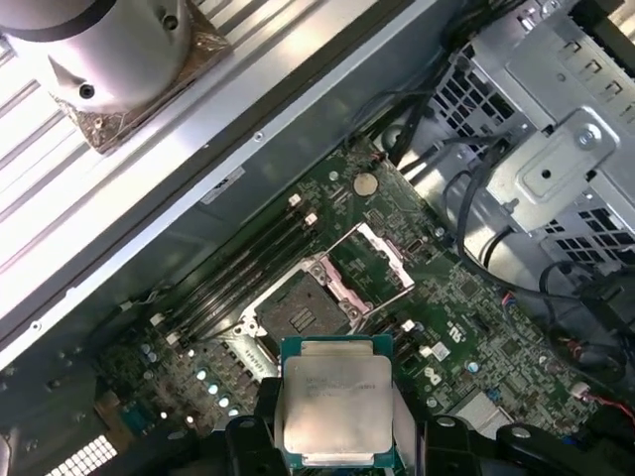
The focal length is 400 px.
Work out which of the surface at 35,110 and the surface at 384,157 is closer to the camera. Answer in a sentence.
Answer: Looking at the surface at 35,110 and the surface at 384,157, the camera sits closer to the surface at 384,157.
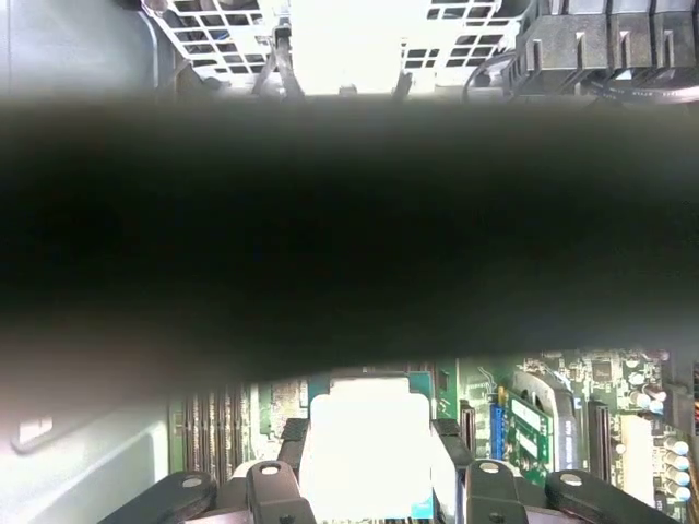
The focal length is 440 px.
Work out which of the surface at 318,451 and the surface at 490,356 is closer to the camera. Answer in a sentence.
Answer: Looking at the surface at 318,451 and the surface at 490,356, the camera sits closer to the surface at 318,451.
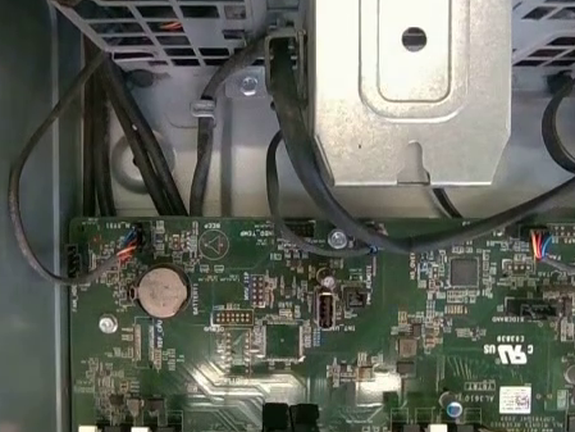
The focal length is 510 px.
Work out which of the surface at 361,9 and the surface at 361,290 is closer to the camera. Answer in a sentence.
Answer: Looking at the surface at 361,9 and the surface at 361,290, the camera sits closer to the surface at 361,9.
